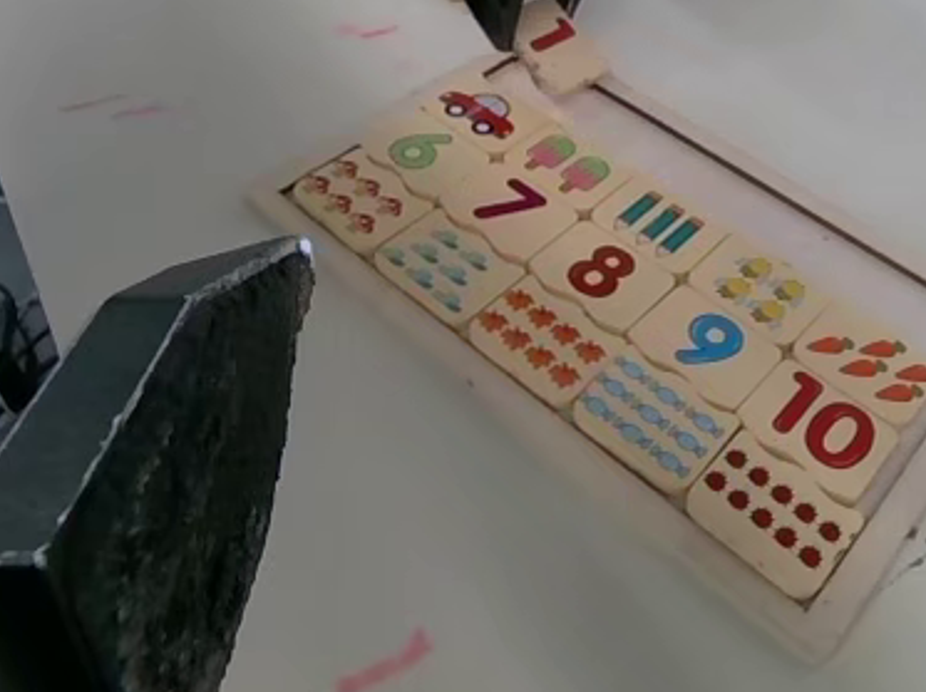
0.69 inches wide hole, the tile at pixel 755,499 pass or not
Answer yes or no.
No.
